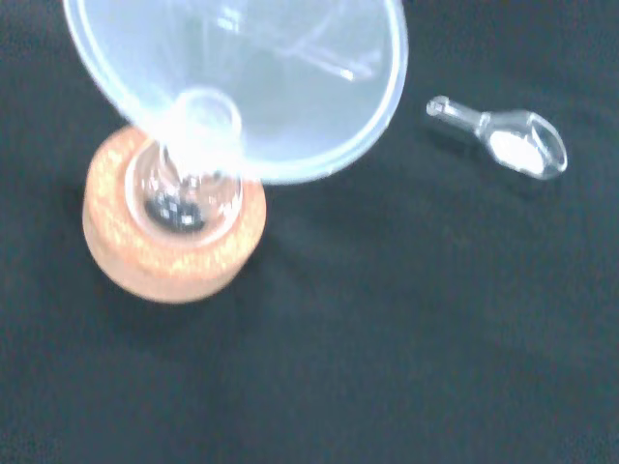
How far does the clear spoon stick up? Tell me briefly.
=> It stands 2 cm high.
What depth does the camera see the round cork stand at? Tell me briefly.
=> 24 cm.
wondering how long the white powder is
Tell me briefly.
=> About 5 cm, I think.
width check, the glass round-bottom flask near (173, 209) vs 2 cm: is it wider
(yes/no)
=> Yes.
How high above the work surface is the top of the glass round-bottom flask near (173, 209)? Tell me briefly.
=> Its top is 5 cm up.
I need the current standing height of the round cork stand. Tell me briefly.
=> Its top is 3 cm up.
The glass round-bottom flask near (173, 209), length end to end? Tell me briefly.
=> It comes to about 5 cm.
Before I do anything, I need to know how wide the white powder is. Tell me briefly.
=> Looks like 2 cm.
